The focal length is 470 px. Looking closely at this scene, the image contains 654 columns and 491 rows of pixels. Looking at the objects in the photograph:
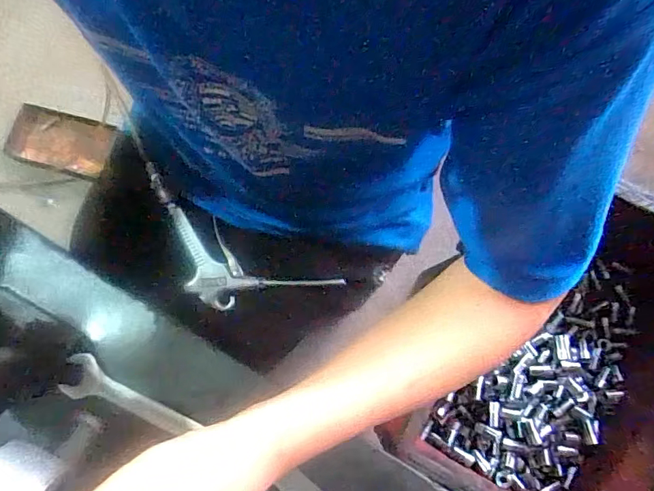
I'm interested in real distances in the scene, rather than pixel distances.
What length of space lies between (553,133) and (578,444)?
17.59 inches

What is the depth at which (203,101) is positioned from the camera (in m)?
0.31

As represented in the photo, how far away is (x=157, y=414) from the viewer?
370 millimetres

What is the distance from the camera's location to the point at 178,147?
418mm

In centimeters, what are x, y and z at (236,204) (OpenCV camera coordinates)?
(-9.7, -4.4, 50.8)

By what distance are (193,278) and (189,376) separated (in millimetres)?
156

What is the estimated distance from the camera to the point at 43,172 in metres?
1.02

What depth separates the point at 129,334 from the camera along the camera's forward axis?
0.39 m

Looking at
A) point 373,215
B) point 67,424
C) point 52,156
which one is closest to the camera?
point 67,424

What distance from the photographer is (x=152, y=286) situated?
0.52m

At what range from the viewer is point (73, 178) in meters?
1.02

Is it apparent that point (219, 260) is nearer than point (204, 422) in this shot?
No

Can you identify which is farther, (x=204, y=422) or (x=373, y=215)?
(x=373, y=215)

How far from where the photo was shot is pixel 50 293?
396mm

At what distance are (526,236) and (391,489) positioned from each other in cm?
23.4

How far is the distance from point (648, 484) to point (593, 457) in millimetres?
67

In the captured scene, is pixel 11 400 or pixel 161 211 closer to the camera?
pixel 11 400

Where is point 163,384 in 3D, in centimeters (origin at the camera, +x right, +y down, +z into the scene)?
(-13.1, 11.2, 37.7)

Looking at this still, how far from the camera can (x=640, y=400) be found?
0.51 m

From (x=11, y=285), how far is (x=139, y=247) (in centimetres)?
14.3

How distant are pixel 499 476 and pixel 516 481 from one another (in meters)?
0.03

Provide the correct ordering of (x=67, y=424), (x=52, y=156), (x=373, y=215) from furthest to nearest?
(x=52, y=156) > (x=373, y=215) > (x=67, y=424)

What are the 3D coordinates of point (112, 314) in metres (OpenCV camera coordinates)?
(-0.180, 0.058, 0.395)
